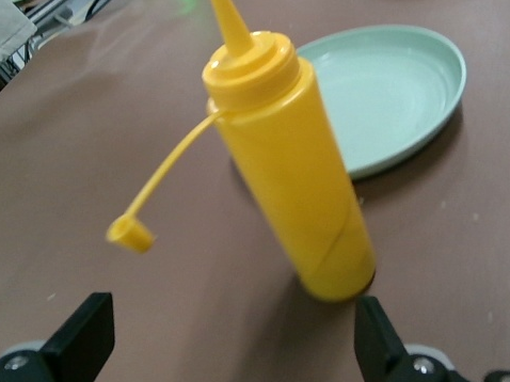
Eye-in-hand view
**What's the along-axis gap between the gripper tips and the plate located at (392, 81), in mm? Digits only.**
209

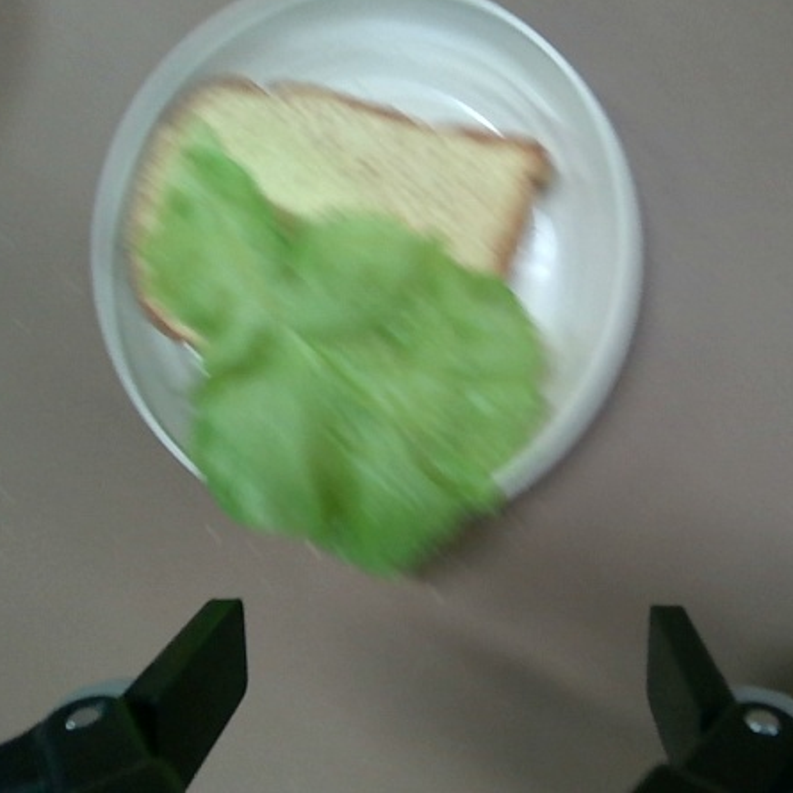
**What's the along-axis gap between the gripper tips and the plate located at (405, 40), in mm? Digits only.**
113

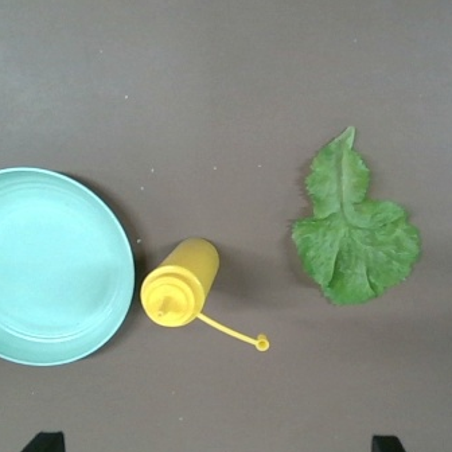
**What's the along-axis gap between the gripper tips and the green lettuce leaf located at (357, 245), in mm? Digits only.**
354

